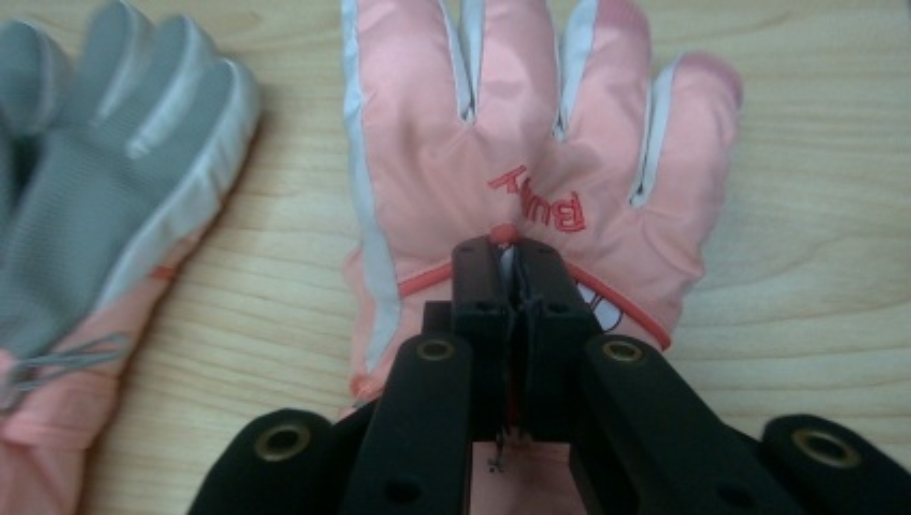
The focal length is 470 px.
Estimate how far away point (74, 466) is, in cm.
14.1
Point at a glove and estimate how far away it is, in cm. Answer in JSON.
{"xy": [140, 146], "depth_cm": 16.7}
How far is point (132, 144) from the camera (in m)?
0.167
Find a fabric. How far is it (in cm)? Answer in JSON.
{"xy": [521, 136], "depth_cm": 12.0}
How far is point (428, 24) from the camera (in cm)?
12.9
